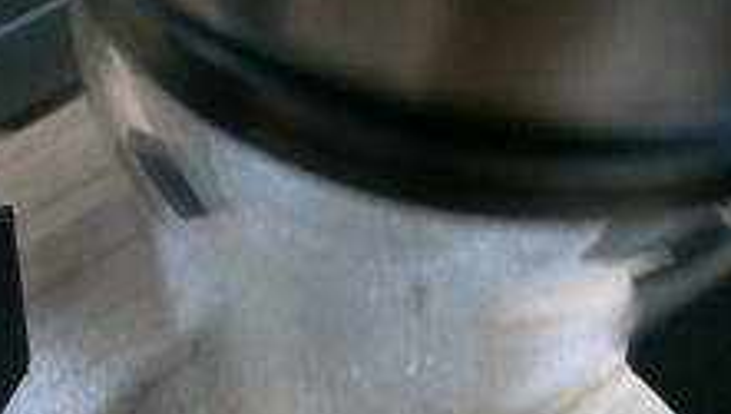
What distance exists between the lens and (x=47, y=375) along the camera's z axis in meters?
0.098

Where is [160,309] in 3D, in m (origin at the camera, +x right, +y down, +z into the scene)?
(-0.031, 0.015, 0.105)

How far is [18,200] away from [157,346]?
3.4 centimetres

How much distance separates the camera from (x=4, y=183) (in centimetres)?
11.1

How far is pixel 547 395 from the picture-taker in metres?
0.109

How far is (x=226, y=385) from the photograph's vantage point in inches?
3.88

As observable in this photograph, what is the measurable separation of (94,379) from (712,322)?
0.078 metres

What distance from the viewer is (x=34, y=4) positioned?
91mm

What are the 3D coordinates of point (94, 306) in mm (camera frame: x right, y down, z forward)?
(-41, 15, 104)

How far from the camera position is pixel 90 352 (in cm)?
10.1

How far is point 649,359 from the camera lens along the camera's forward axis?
0.086 metres

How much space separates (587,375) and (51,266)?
8.2 cm

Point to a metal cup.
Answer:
[415, 216]

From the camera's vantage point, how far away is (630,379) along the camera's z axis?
0.365 feet
